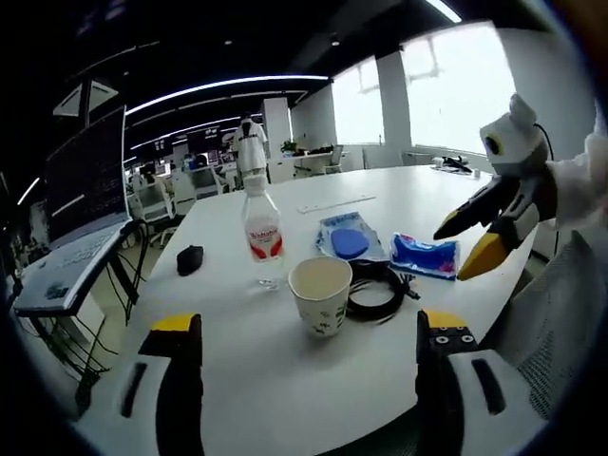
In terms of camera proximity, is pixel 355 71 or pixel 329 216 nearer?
pixel 329 216

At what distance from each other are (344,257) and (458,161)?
1.725 m

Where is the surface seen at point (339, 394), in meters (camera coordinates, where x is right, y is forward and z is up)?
(0.030, 0.144, -0.166)

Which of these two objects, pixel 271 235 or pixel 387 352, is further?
pixel 271 235

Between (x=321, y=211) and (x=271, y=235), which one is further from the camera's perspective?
(x=321, y=211)

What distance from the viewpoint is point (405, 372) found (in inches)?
5.96

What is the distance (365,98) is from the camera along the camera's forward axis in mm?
3311

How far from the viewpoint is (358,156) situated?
3966 mm

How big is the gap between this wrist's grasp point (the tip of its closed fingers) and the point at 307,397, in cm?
12.1

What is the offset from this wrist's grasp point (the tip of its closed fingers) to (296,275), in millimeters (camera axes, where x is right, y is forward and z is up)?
(-12, 101, -6)

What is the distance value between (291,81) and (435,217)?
5501 mm

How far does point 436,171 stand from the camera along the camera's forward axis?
1258 mm

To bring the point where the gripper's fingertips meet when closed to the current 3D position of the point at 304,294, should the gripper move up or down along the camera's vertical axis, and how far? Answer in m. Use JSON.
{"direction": "down", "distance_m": 0.030}

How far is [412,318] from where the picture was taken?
0.719ft

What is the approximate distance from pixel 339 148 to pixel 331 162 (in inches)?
13.10

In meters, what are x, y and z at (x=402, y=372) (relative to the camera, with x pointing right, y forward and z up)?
(0.098, 0.153, -0.155)

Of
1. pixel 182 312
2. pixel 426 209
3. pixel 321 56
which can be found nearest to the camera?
pixel 182 312

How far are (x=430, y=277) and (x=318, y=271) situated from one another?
0.656 ft

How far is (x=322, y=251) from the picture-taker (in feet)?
1.270

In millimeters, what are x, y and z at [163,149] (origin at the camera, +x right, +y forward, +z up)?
(-2521, 2596, 1331)

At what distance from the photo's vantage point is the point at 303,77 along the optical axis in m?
3.842

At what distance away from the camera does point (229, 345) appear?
0.683 feet

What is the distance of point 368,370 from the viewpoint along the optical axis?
0.546ft

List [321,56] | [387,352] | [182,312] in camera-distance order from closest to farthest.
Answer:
[387,352] → [182,312] → [321,56]

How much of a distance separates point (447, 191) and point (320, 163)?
333.2 cm

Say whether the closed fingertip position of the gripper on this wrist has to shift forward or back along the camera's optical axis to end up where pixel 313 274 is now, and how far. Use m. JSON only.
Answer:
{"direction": "forward", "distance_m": 0.115}

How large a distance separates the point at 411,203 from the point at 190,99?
5.549 metres
